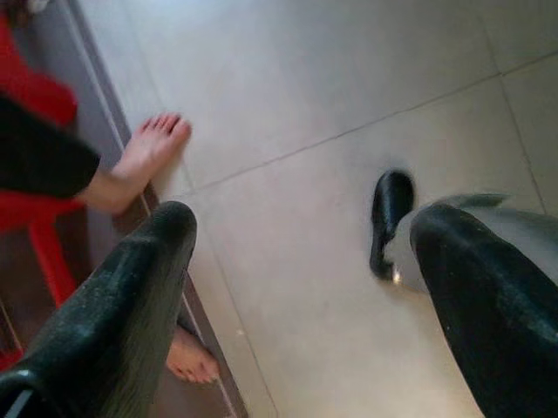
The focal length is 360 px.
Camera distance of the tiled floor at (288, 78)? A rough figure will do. About 0.62 m.
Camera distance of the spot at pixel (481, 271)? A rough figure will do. About 0.07 m.
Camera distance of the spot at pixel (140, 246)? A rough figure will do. About 0.07 m.
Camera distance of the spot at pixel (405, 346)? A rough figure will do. About 0.65 m.
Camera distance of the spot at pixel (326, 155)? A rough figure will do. About 0.62 m.
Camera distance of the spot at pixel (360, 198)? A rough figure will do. About 0.62 m.
